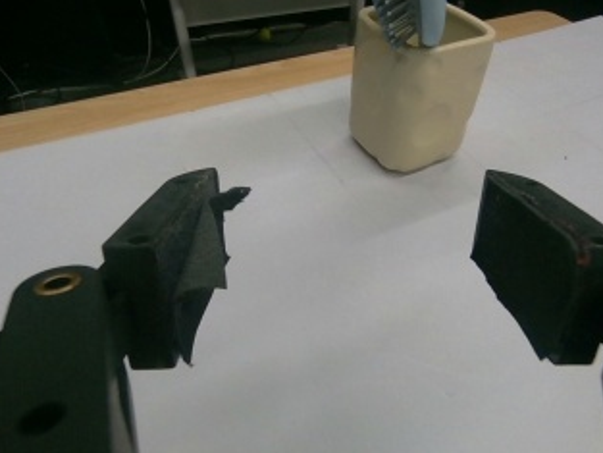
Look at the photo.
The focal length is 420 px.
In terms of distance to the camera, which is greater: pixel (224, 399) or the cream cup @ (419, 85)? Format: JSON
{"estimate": "cream cup @ (419, 85)"}
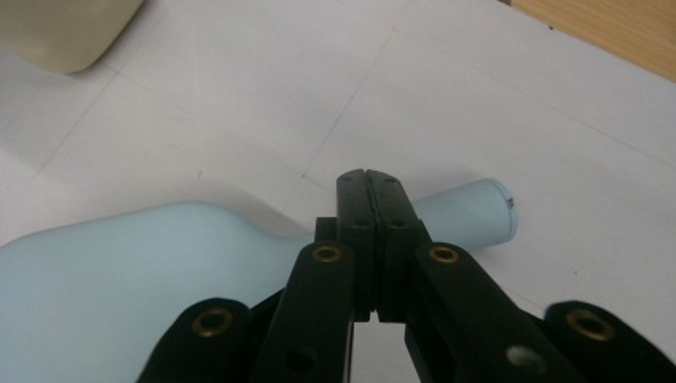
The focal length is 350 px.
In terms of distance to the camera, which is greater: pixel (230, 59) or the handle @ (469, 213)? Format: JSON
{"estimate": "pixel (230, 59)"}
